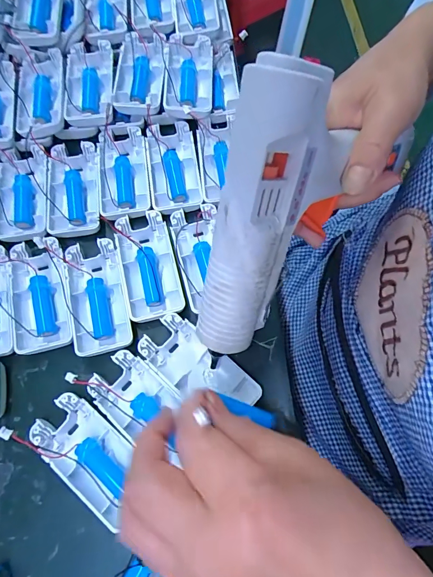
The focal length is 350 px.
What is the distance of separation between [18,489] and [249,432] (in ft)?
0.595

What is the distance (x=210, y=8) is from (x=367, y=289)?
33.9 cm

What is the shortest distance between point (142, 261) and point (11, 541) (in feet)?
0.699

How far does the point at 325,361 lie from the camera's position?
0.330 meters

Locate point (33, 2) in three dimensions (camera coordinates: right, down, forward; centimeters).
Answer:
(-17.7, -27.6, 33.9)

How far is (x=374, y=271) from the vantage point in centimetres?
27.3

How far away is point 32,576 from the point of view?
0.753ft

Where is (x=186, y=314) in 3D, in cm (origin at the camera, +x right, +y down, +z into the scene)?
(-2.4, 2.1, 27.9)

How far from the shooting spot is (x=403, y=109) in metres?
0.204

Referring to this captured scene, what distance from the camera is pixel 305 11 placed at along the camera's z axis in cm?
15.4

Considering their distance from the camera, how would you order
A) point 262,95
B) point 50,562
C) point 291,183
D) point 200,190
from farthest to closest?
1. point 200,190
2. point 50,562
3. point 291,183
4. point 262,95

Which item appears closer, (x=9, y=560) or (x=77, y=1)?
(x=9, y=560)

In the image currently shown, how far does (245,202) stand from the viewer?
18.2 centimetres

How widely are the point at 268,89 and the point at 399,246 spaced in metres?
0.150

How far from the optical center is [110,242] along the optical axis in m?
0.292

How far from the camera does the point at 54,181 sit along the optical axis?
1.058 ft

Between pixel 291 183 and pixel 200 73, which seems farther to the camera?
pixel 200 73

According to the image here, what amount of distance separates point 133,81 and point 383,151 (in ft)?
0.810

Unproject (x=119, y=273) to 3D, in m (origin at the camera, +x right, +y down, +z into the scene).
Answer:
(-0.079, -0.012, 0.284)

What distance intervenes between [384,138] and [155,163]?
19.6cm

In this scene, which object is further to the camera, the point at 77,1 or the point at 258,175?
the point at 77,1

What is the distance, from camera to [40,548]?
23.5 cm

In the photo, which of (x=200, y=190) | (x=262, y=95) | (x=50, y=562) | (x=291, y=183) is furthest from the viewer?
(x=200, y=190)
